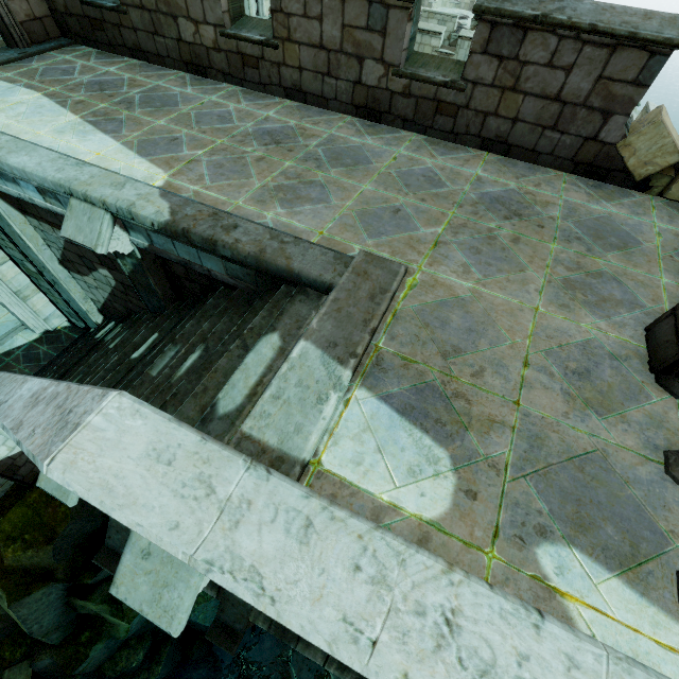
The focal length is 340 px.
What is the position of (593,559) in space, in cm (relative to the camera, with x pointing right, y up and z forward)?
(168, -145, 224)

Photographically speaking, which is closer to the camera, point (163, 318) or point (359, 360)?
point (359, 360)

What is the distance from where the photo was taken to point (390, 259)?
12.6ft

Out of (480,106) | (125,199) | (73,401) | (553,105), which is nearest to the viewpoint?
(73,401)

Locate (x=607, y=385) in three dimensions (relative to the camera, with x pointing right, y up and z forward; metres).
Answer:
(2.39, -0.41, 3.03)

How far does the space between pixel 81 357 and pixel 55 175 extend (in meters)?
3.91

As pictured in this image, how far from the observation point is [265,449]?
2.43 m

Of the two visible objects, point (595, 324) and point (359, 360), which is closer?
point (359, 360)

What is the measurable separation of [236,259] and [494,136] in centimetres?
448

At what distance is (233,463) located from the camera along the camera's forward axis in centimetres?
127

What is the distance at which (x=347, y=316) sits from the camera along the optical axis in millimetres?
3188

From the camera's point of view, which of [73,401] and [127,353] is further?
[127,353]

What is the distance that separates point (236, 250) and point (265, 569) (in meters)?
3.23

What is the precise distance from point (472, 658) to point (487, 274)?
3.49m

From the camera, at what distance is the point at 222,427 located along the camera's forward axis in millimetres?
2703

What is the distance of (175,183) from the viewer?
4.48 meters

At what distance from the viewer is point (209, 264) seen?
4379 mm

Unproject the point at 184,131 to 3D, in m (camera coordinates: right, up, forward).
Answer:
(-2.44, 3.27, 5.32)

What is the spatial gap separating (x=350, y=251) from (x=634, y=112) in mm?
22369

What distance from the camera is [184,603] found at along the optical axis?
2.93m

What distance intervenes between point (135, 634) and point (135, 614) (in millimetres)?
2714

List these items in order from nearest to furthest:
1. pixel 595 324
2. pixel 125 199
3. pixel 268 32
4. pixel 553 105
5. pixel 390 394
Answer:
pixel 390 394, pixel 595 324, pixel 125 199, pixel 553 105, pixel 268 32

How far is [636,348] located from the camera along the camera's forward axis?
329 cm
